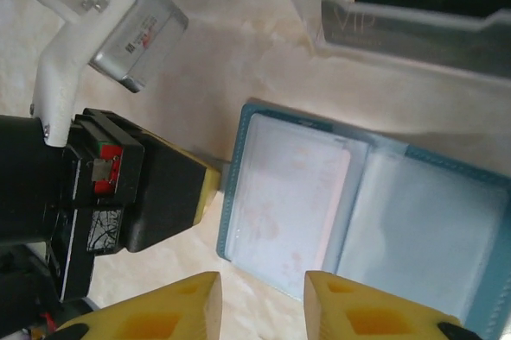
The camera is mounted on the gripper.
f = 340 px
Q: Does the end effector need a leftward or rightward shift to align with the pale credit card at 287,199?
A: Right
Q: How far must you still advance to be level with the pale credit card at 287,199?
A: About 3.6 inches
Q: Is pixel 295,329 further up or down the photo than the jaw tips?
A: Down
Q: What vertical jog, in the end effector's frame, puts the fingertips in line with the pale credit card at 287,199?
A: Down by 1.2 inches
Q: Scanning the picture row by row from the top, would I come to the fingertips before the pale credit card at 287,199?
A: No
